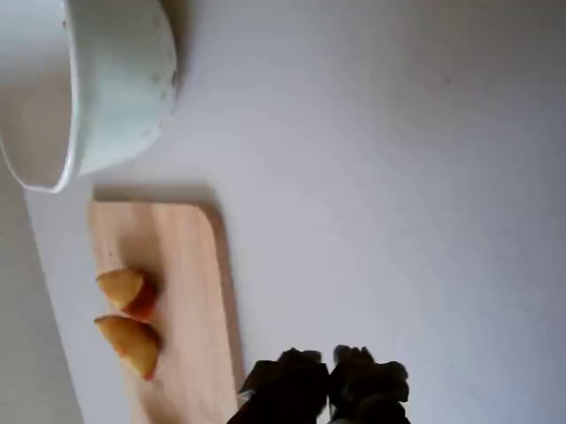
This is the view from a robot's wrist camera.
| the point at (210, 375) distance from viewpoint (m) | 0.20 |
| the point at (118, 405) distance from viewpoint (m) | 0.34 |
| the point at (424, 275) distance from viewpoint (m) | 0.11 |
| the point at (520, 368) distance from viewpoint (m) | 0.10 |
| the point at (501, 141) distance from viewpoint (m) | 0.09 |
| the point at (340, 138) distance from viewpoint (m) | 0.12 |
